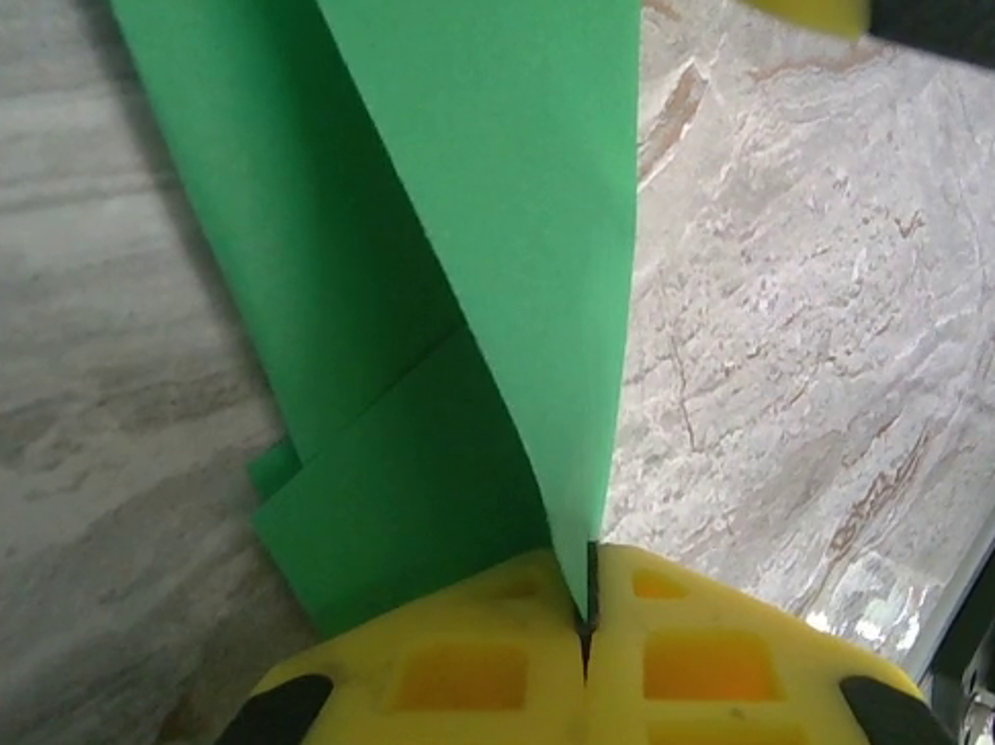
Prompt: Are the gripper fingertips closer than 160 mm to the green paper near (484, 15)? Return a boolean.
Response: true

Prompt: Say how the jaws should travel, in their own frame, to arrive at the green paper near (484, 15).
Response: left 9 mm, then up 63 mm, then forward 6 mm

